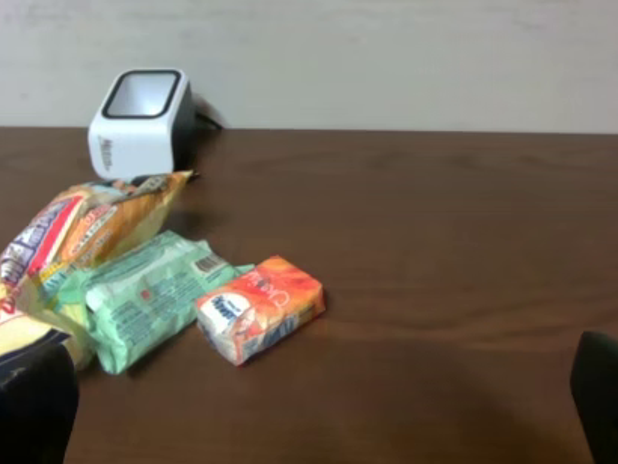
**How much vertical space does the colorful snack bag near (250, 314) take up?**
Around 31 millimeters.

